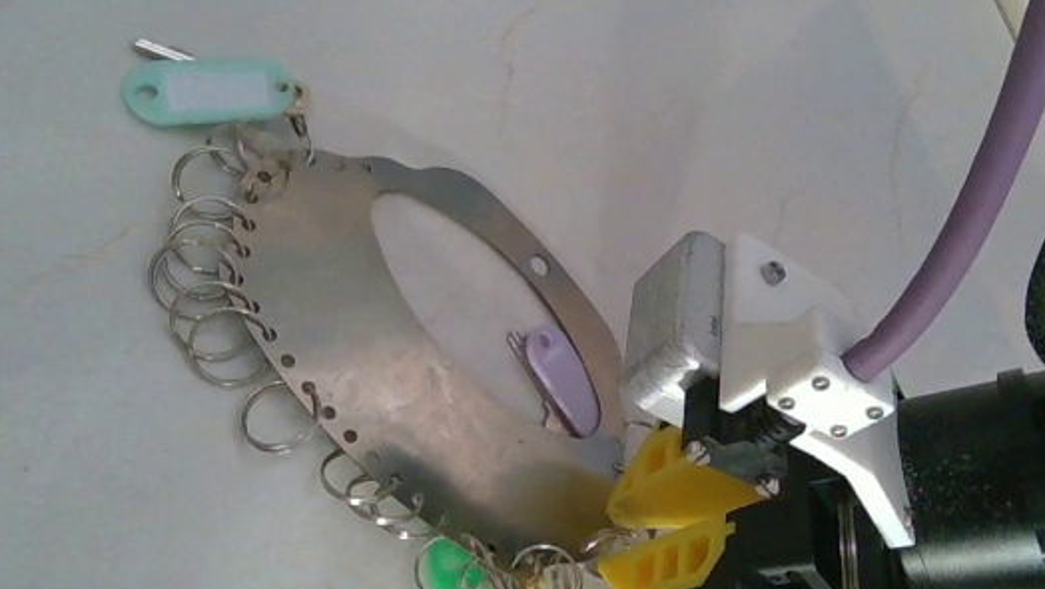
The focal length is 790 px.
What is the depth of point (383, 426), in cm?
24.9
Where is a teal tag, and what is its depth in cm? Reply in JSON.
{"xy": [208, 88], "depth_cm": 24.9}
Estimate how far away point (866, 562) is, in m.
0.188
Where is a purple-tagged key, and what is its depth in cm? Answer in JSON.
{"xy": [553, 366], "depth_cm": 29.5}
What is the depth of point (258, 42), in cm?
26.8
